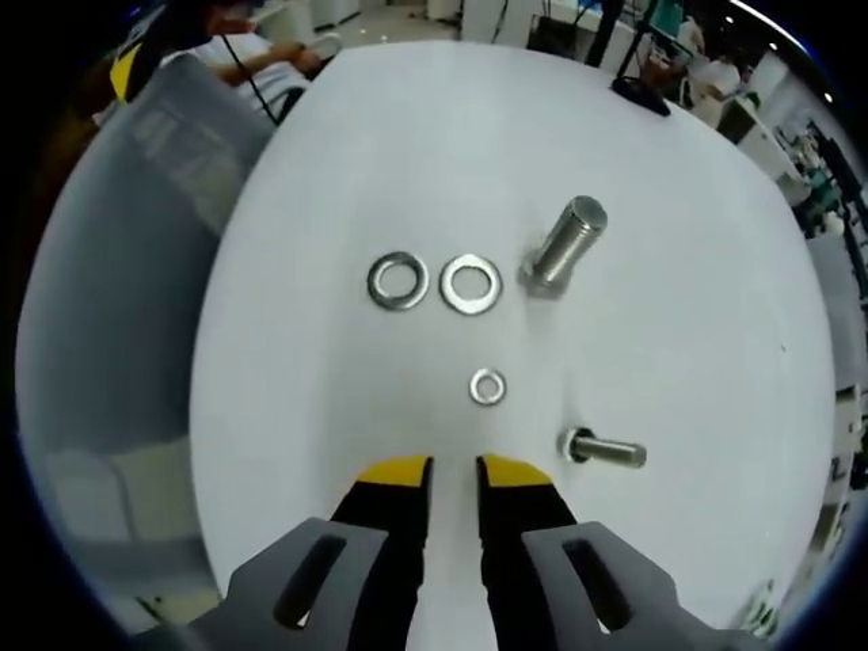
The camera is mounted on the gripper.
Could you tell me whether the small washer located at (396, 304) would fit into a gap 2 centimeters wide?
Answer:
no
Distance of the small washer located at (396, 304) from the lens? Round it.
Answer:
15 centimeters
